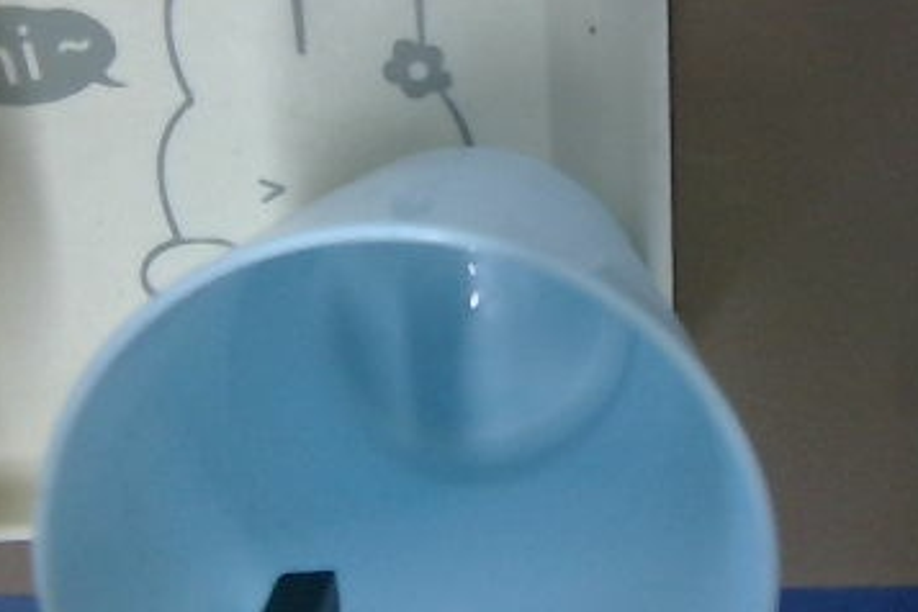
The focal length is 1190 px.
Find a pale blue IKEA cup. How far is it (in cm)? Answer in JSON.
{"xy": [405, 518], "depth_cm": 18.2}
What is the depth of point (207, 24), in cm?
19.3
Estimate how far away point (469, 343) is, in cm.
20.4
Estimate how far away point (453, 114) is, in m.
0.197
